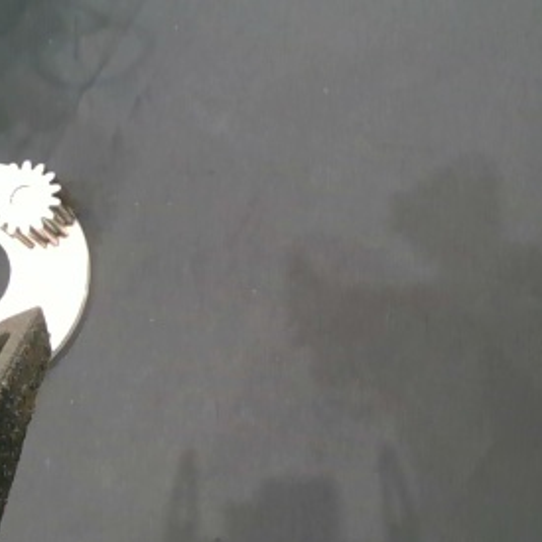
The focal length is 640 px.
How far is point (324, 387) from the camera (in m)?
0.349
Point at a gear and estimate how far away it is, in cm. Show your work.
Pixel: (34, 217)
Edge pixels: (16, 237), (54, 177)
Size in the image = √((54 − 16)² + (237 − 177)²) = 71 px
True size ≈ 4.2 cm
Depth = focal length × true size ÷ size in the image = 640 × 4.2 ÷ 71 = 37.9 cm
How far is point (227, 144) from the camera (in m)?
0.378
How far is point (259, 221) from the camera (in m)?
0.368
